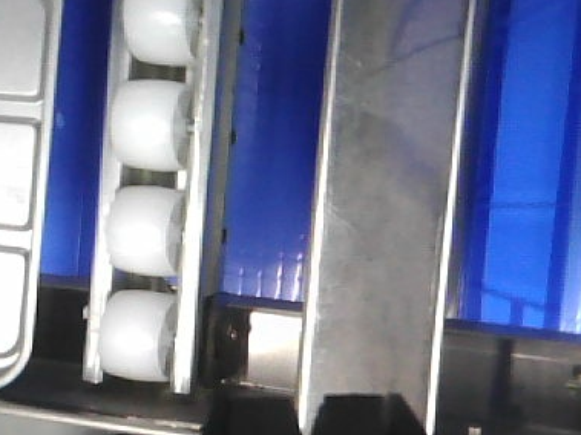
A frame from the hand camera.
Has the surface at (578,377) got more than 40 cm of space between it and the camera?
no

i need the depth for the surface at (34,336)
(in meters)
0.243 m, roughly.

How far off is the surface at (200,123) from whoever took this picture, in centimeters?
24.0 cm.

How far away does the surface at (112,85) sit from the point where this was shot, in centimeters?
It's 25.0 cm away.

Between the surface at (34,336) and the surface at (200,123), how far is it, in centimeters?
It comes to 8.7 cm.

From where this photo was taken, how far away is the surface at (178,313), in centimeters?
Its depth is about 24.4 cm.

